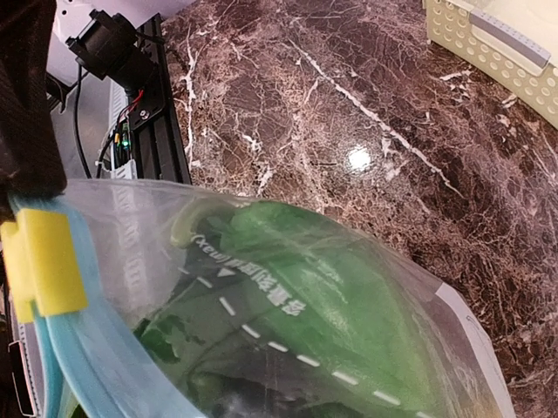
Compute the norm of the vector from point (145, 90) to point (527, 206). Report lengths in metres. Format: JSON
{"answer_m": 0.508}

How far does point (402, 200) sit from point (397, 237), in metres? Format: JSON
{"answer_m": 0.033}

Is point (402, 200) out past 0.17 m from the camera? Format: JSON
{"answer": true}

Is point (527, 206) or point (145, 90) the nearer one? Format: JSON
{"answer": "point (527, 206)"}

Can you tell how far point (221, 64) is from the camera, in metres? Format: JSON
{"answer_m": 0.377}

How far is point (397, 237) from where the picture was taken, in metres? Format: JSON
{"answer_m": 0.240}

Is point (438, 165) at less than 0.2 m from the camera? Format: JSON
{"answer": false}

How far is it from point (221, 64) over to point (438, 165), in metres? Format: JSON
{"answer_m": 0.306}

